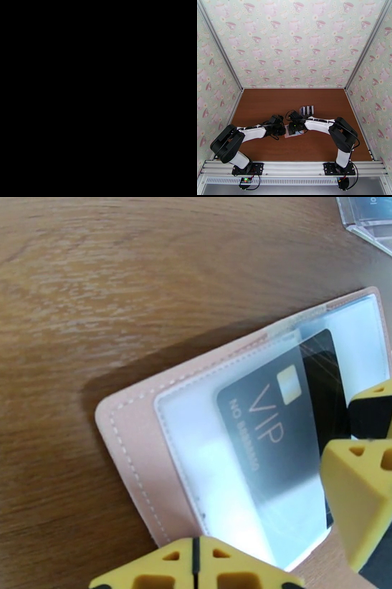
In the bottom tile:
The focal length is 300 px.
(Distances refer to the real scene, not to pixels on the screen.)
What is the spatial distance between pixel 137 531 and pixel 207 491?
25 mm

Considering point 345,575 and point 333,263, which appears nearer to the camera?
point 333,263

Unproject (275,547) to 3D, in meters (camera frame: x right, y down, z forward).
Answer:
(0.032, 0.063, 0.109)

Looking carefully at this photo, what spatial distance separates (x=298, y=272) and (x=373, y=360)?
6.6 centimetres

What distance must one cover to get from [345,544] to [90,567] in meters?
0.08

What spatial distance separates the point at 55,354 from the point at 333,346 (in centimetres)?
10.5

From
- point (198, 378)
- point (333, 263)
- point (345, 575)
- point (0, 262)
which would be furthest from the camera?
point (345, 575)

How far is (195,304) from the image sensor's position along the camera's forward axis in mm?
85

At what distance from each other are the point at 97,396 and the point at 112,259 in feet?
0.12

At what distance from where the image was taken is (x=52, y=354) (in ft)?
0.22

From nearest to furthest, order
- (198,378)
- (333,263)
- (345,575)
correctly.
(198,378) → (333,263) → (345,575)

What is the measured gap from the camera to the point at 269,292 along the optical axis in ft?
0.33

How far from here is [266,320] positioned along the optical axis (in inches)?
3.91

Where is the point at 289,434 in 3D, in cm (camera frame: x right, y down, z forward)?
(3.4, 1.5, 10.6)

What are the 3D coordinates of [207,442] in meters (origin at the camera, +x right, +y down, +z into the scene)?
(0.004, 0.015, 0.090)

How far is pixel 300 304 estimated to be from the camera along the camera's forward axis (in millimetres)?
107

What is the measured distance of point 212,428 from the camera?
0.09 m

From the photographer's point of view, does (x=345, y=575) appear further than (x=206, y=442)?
Yes

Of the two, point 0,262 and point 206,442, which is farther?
point 206,442

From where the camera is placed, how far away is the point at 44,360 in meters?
0.07

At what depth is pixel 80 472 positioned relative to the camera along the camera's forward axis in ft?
0.24

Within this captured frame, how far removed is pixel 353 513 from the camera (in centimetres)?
7.2
